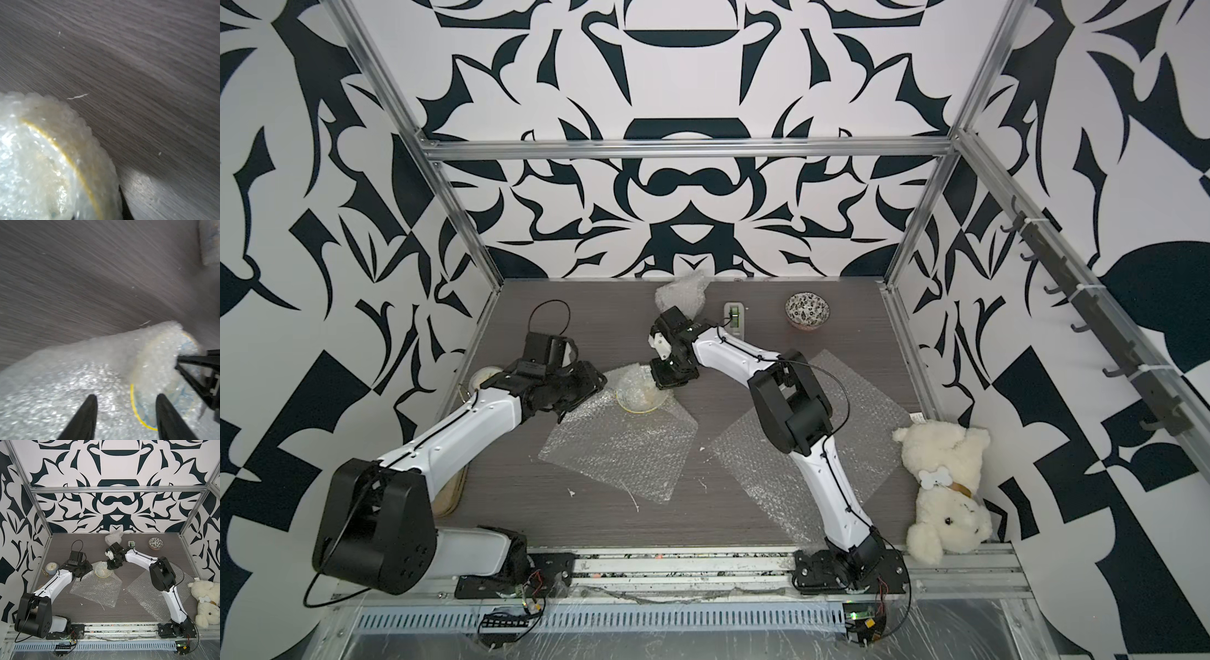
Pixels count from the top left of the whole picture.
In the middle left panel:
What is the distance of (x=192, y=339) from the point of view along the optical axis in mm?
177

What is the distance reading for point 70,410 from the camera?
166 mm

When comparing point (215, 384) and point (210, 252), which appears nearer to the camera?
point (215, 384)

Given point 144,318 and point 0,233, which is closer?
point 0,233

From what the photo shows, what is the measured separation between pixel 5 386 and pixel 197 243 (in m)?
0.37

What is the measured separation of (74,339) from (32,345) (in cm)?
4.2

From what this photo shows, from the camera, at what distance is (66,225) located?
0.501ft

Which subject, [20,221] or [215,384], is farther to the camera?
[215,384]

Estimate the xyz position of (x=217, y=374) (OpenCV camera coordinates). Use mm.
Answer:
(133, 52, 152)

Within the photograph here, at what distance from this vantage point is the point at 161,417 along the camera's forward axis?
8.0cm

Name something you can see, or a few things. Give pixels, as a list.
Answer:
- yellow-rimmed bowl [144, 412]

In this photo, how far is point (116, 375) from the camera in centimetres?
19.1

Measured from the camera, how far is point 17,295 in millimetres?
140

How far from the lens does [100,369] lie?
18.2 centimetres

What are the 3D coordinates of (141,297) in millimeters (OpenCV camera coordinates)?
(51, -47, 202)

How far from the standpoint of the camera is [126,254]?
0.19m

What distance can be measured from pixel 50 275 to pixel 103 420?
7.28 inches

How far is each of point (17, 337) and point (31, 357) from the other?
2.3cm
